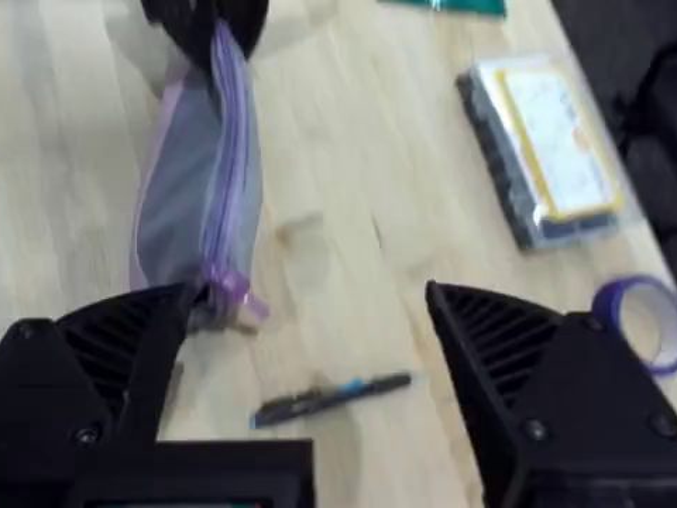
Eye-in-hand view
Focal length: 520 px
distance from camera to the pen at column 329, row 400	38.8 cm
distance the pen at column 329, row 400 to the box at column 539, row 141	31.0 cm
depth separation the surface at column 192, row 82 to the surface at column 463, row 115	14.5 cm
